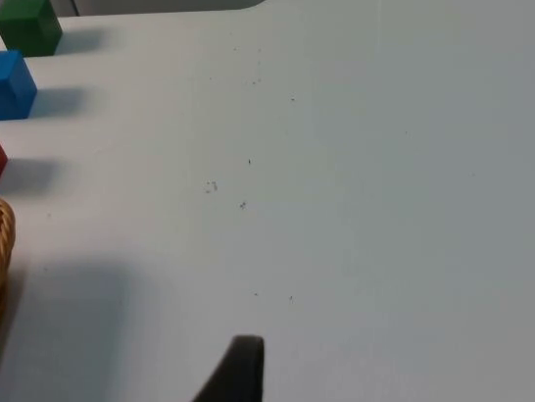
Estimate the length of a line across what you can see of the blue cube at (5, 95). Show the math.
Real span ~ 6.8 cm
Edges: (5, 51), (5, 119)
Span in the image = 119 - 51 = 68 px
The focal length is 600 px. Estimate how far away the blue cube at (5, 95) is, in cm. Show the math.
Depth = focal length * real span / span in the image = 600 * 6.8 / 68 = 60.0 cm
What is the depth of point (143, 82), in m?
0.651
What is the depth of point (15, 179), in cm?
56.2
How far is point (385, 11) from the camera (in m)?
0.714
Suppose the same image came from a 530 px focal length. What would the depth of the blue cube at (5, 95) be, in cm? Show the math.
Depth = focal length * real span / span in the image = 530 * 6.8 / 68 = 53.0 cm
